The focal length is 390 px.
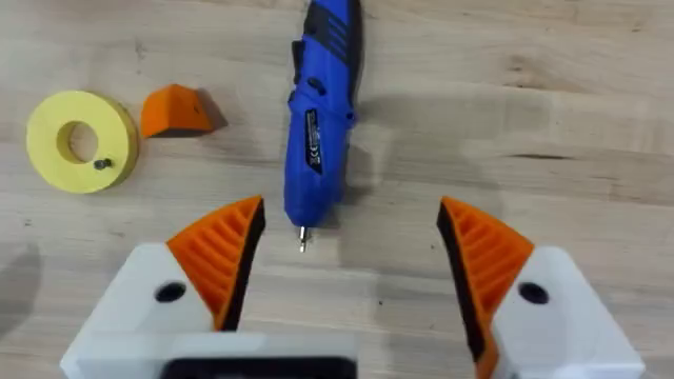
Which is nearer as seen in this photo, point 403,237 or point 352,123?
point 352,123

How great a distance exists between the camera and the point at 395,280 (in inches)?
14.38

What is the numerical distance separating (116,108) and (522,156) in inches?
14.28

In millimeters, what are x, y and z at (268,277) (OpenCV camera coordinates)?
(-70, 89, 366)

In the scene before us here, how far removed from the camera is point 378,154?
1.149ft

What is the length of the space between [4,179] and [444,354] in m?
0.445

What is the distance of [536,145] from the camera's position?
34.8 centimetres

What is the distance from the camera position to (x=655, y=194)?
0.353 meters

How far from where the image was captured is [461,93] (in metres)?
0.343

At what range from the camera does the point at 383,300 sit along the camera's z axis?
0.368m

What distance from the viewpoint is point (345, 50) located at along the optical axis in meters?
0.304

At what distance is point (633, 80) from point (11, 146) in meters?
0.562

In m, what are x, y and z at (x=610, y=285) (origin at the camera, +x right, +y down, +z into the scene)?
(0.255, 0.097, 0.364)

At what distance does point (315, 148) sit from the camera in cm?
30.6

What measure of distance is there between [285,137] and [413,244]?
15.4 centimetres

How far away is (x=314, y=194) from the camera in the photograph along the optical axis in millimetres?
312

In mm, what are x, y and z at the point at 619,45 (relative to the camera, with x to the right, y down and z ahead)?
(244, -121, 337)

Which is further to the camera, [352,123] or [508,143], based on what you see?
[508,143]

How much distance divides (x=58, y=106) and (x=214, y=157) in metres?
0.136

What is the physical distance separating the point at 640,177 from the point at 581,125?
0.074 metres
